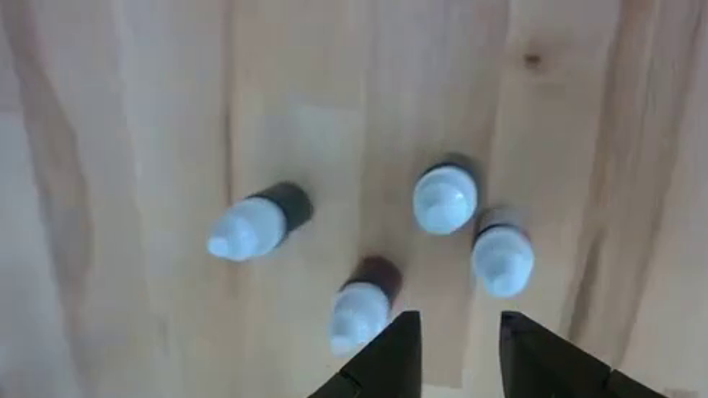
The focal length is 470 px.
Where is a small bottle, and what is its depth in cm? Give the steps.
Pixel: (271, 214)
Edges: (239, 201), (277, 245)
Apparent size = √((277 - 239)² + (245 - 201)²) = 58 px
Physical size ≈ 1.7 cm
Depth = focal length · physical size / apparent size = 470 · 1.7 / 58 = 13.8 cm
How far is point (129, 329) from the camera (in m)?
0.20
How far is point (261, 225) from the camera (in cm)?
13.9
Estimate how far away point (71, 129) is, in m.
0.18
